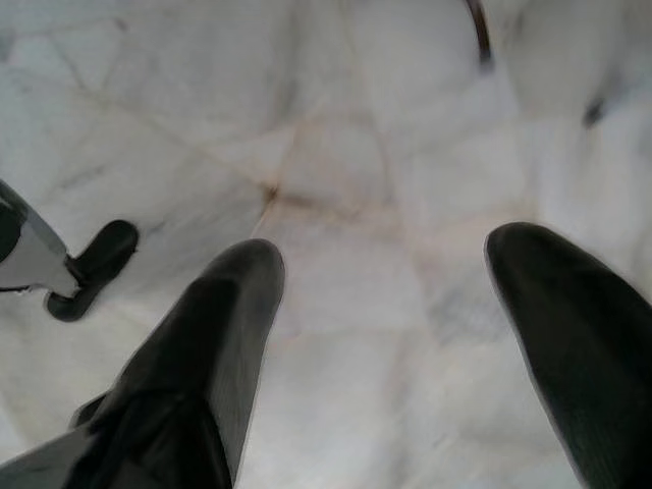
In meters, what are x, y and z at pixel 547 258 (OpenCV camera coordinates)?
(0.044, 0.004, 0.082)

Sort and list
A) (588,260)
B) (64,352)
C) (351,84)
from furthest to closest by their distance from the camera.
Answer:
(351,84) > (64,352) > (588,260)

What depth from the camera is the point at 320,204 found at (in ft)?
2.43

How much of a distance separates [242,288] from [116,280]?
723 mm

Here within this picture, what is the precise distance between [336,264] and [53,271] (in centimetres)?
42.3

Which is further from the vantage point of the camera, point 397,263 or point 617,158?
point 617,158

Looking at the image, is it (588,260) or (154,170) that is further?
(154,170)

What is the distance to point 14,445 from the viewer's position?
2.162 feet

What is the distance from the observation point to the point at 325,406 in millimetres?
687

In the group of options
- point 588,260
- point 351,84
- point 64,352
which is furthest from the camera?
point 351,84

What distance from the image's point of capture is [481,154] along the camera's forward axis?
795 mm

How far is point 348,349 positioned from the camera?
702 millimetres

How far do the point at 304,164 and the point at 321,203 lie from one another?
0.08 meters

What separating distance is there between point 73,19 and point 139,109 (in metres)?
0.24

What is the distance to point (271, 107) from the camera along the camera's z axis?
2.530ft

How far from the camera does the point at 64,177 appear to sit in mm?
731

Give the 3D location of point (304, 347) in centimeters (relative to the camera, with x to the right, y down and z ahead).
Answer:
(-4.3, 18.8, 70.1)

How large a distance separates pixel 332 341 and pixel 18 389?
1.706 feet

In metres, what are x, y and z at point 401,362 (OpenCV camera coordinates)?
(0.123, 0.212, 0.700)

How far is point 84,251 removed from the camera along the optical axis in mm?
680

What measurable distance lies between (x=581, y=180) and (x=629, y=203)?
0.10 metres

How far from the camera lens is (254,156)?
0.75 m

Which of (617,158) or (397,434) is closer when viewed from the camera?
(397,434)
